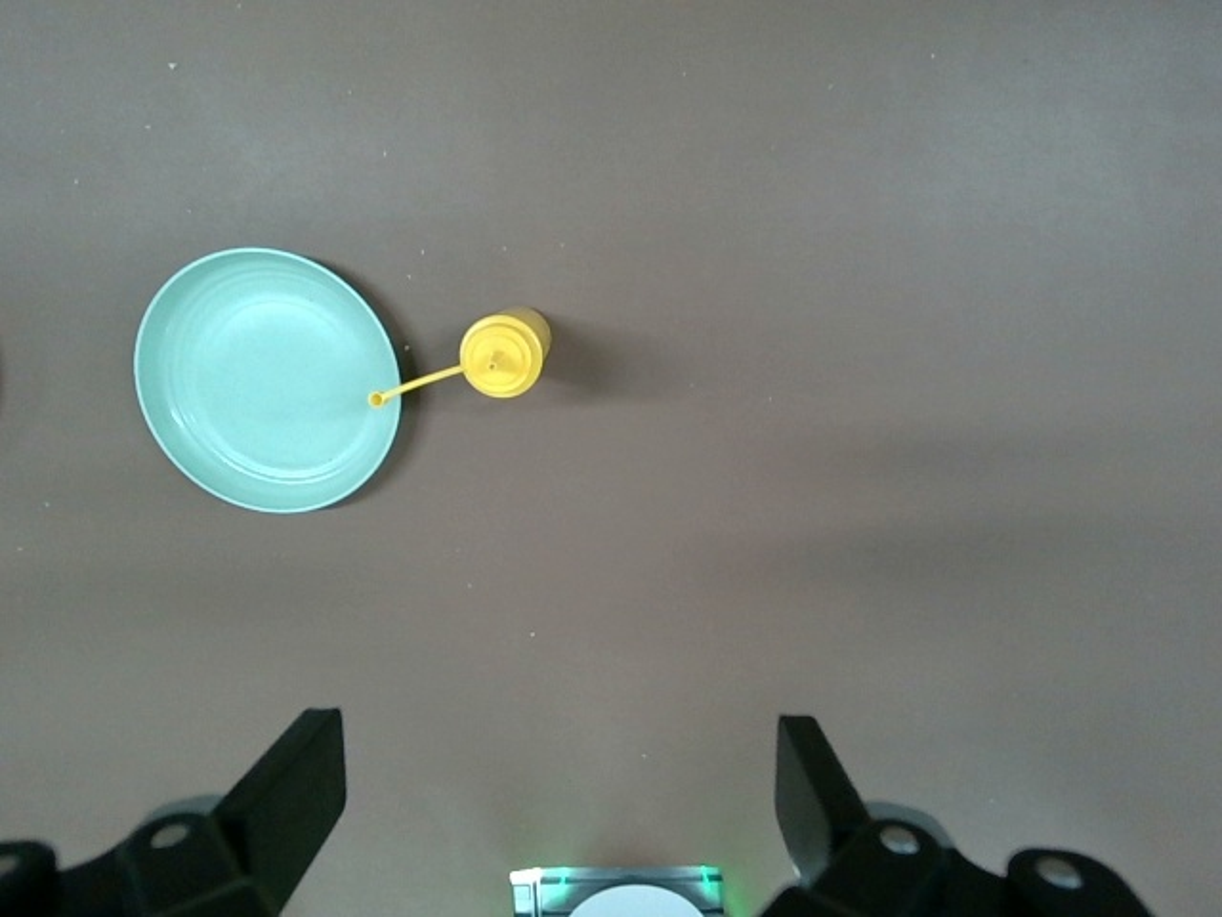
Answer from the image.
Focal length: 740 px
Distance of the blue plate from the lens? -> 56 cm
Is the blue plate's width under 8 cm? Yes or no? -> no
